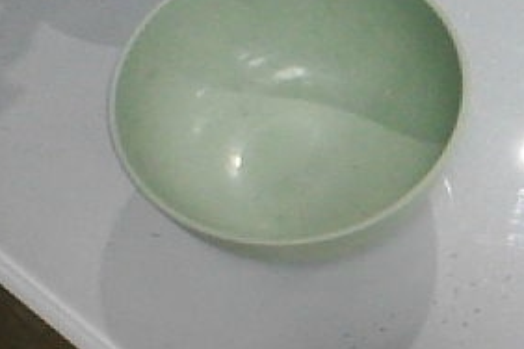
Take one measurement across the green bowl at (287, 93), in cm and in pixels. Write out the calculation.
Actual size ≈ 13.0 cm
Edge pixels: (112, 100), (461, 100)
Apparent size = 461 - 112 = 349 px
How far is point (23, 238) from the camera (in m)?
0.38
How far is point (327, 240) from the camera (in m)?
0.31
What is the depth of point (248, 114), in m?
0.41
